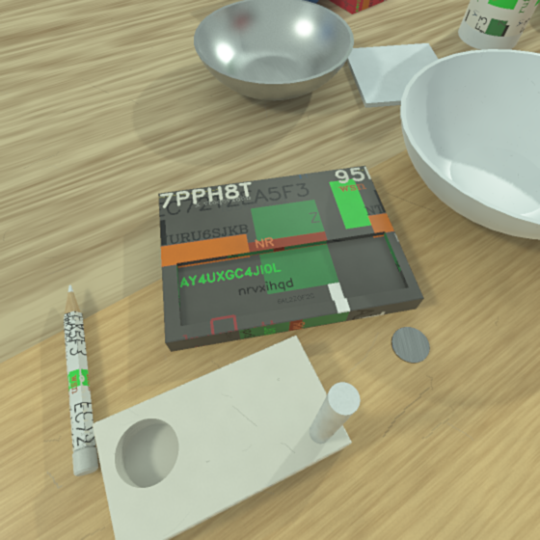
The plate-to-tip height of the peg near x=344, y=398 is 7.0 cm.
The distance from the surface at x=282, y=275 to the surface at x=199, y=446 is 10.7 cm.
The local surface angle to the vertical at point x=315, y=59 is 56 degrees.
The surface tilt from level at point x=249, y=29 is 49 degrees.
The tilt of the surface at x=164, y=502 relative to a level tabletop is 0 degrees.
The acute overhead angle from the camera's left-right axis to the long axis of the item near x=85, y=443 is 71 degrees.
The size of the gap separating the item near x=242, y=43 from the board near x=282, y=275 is 8.0 cm.
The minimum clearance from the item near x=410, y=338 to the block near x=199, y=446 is 5.2 cm.
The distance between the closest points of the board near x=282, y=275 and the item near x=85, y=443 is 4.5 cm.
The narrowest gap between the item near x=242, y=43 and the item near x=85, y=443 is 19.9 cm.
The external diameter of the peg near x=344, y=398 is 1.0 cm.
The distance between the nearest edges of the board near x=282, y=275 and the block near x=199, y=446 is 1.1 cm.
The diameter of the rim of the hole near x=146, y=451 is 3.0 cm.
